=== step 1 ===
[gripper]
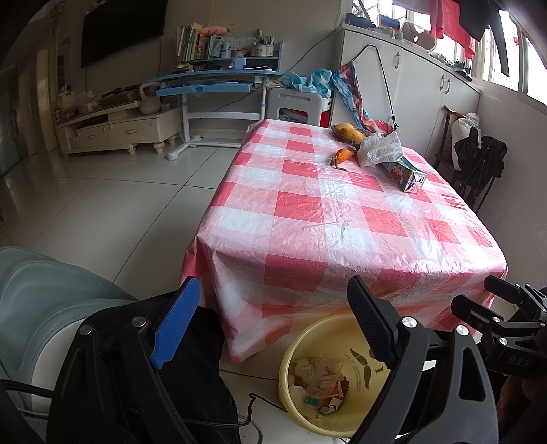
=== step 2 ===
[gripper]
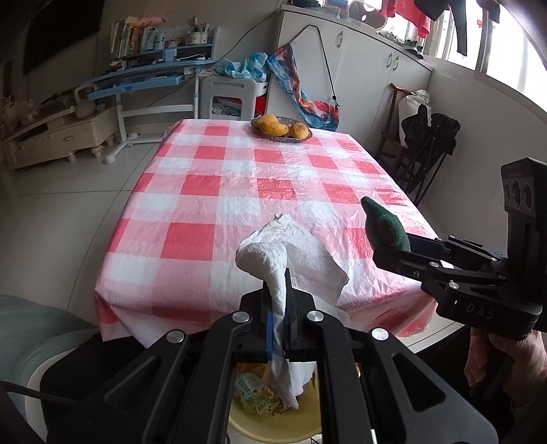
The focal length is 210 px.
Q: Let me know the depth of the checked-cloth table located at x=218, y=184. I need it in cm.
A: 29.9
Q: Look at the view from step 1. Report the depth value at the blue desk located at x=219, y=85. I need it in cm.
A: 87.6
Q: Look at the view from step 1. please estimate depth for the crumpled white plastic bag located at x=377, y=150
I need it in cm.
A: 35.6
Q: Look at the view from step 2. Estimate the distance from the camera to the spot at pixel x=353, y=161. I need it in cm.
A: 44.1
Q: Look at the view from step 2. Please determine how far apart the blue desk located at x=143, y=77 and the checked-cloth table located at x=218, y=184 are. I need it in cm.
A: 99.6
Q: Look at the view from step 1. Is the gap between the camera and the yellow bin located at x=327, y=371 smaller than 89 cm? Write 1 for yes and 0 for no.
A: 1
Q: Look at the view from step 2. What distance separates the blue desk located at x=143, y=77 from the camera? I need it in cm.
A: 73.2
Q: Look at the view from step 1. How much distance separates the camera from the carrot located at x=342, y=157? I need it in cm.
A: 35.3
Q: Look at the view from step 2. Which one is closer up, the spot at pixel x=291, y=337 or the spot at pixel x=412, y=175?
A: spot at pixel x=291, y=337
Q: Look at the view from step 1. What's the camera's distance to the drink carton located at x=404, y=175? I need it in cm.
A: 30.5
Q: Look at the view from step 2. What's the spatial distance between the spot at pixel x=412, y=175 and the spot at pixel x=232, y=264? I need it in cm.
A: 146.5
